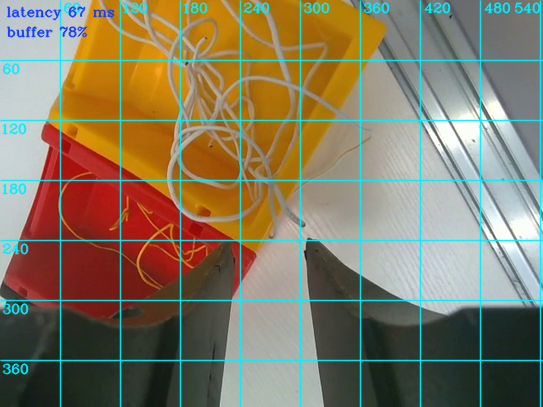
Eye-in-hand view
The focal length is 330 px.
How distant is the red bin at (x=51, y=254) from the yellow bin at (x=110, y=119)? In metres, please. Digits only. 0.118
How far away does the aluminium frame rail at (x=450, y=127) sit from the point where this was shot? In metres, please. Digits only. 0.215
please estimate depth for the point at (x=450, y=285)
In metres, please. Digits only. 0.229
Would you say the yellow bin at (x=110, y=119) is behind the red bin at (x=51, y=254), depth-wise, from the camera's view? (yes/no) No
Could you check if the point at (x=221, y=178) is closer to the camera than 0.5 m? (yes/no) Yes
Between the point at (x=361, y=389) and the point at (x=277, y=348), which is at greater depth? point at (x=277, y=348)
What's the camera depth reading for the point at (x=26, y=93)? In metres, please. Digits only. 0.281
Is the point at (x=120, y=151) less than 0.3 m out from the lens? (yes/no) Yes
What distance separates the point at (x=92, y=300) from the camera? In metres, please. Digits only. 0.233
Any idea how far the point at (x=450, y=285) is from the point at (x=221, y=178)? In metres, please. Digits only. 0.173
